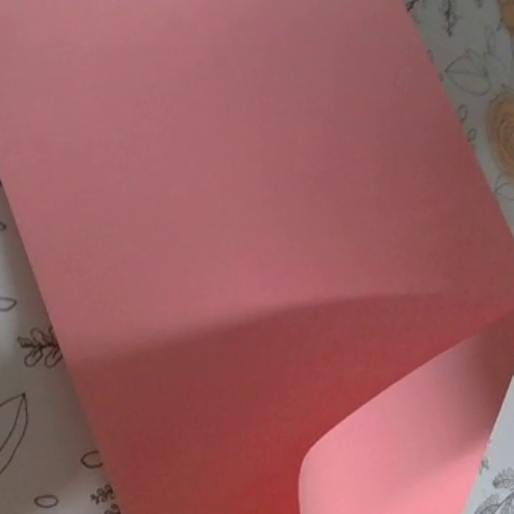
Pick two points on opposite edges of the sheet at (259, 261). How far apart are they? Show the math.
Physical size ≈ 10.0 cm
Edge pixels: (57, 334), (485, 180)
Size in pixels = √((485 − 57)² + (334 − 180)²) = 455 px
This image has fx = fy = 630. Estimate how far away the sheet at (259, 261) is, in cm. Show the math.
Distance = focal length × physical size / size in pixels = 630 × 10.0 / 455 = 13.8 cm
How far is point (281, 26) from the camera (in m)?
0.144
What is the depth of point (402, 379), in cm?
12.8
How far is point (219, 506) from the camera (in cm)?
13.1
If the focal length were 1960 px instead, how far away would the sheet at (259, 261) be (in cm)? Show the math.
Distance = focal length × physical size / size in pixels = 1960 × 10.0 / 455 = 43.1 cm
